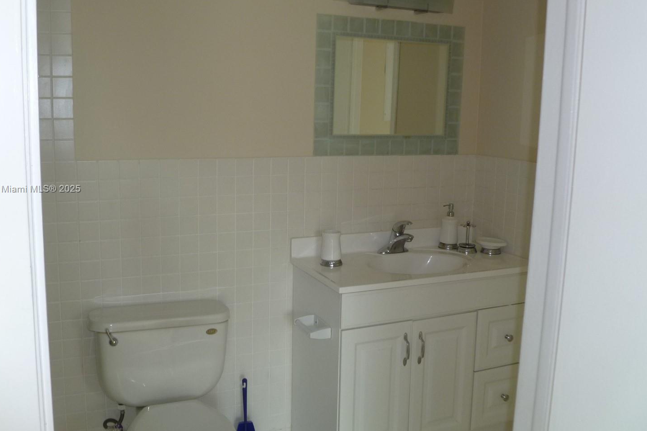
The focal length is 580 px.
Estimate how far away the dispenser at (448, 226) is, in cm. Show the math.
Opposite edges: (452, 203), (447, 249)
Physical span ~ 21.7 cm
Apparent span = sqrt((452 - 447)**2 + (249 - 203)**2) = 46 px
Depth = focal length * physical span / apparent span = 580 * 21.7 / 46 = 273.6 cm
